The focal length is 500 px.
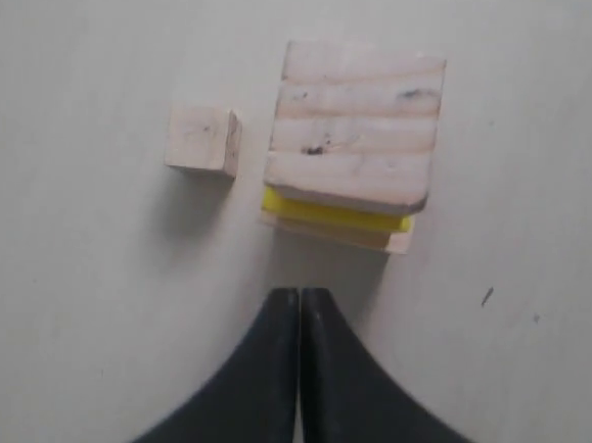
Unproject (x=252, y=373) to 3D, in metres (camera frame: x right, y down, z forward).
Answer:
(-0.007, 0.024, 0.081)

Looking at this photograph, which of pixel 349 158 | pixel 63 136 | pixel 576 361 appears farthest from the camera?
pixel 63 136

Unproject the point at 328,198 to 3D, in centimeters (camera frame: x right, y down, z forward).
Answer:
(1.0, -0.7, 15.6)

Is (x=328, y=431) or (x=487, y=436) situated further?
(x=487, y=436)

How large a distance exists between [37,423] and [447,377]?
0.884 feet

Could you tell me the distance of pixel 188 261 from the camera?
0.344 metres

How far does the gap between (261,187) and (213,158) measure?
47mm

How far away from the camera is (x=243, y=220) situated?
0.342 metres

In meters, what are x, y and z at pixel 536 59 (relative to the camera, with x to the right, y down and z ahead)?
(0.161, -0.109, 0.333)

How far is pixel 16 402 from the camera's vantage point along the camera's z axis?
1.140 ft

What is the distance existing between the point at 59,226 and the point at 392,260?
22.8 cm

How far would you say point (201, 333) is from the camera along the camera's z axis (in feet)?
1.116

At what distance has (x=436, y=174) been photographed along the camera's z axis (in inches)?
13.16

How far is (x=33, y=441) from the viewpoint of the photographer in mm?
345

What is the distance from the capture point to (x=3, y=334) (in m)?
0.351

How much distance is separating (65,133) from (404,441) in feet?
1.159

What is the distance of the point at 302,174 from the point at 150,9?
0.880 ft

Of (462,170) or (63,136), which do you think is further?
(63,136)

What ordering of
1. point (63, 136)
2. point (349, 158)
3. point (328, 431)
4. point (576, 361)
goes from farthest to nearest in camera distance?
point (63, 136), point (576, 361), point (349, 158), point (328, 431)

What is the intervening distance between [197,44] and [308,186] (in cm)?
24.2

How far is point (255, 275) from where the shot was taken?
0.339 metres

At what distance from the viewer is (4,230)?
1.167ft
